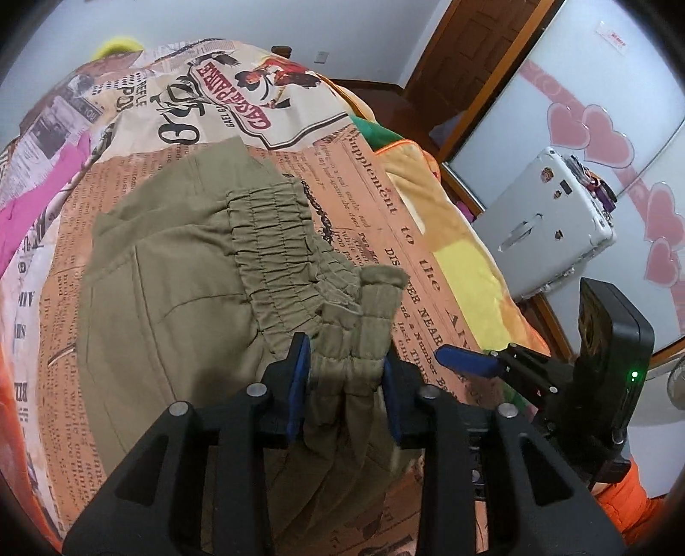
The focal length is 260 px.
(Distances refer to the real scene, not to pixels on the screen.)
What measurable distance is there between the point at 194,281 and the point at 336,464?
0.12m

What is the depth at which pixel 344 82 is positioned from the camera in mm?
1582

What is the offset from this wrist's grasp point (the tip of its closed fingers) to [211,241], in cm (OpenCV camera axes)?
(-8.0, -5.6, 1.3)

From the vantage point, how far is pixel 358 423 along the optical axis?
0.10 m

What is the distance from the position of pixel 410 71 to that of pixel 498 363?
7.734 feet

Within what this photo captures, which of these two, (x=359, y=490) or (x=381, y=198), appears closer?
(x=359, y=490)

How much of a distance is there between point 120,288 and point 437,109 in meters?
2.20

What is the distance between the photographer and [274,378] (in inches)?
3.41

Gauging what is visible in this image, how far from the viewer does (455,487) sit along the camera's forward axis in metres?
0.04

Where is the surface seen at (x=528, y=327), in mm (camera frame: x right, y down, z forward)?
(277, 78, 320)

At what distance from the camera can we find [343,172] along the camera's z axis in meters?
0.32

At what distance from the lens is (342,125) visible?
0.35m

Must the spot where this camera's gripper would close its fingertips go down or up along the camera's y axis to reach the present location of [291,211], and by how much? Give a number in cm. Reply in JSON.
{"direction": "up", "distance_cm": 7.5}

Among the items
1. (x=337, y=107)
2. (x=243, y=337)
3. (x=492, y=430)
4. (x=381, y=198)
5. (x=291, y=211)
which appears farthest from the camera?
(x=337, y=107)

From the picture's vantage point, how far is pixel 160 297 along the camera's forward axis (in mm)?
121

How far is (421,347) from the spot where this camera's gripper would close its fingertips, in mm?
98

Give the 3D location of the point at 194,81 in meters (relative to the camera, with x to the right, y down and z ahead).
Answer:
(-0.276, -0.359, 0.325)

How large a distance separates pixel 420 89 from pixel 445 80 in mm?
257

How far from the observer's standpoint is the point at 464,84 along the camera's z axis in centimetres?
137.9

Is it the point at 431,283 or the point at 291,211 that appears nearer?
the point at 291,211

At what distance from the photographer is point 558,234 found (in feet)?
2.02

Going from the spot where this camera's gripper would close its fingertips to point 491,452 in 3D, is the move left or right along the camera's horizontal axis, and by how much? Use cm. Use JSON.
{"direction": "right", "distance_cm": 4.5}

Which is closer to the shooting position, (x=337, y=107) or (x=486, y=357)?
(x=486, y=357)

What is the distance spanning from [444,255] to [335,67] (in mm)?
1822

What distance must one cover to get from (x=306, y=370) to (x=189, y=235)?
0.365ft

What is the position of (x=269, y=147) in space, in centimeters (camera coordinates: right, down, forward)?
(-9.9, -17.0, 31.0)

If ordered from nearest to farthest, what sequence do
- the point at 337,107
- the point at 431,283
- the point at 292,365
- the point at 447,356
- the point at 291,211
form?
1. the point at 292,365
2. the point at 291,211
3. the point at 447,356
4. the point at 431,283
5. the point at 337,107
